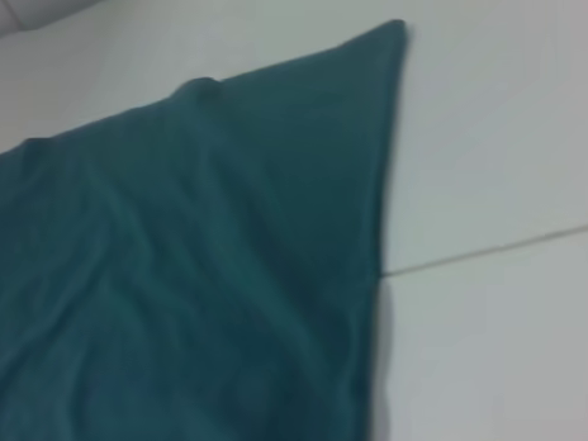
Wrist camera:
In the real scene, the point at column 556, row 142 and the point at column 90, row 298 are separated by 29.3 centimeters, point to point.
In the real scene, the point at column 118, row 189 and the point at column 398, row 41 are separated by 23.5 centimeters, point to point.
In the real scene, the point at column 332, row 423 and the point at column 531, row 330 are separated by 9.5 centimeters, point to point.
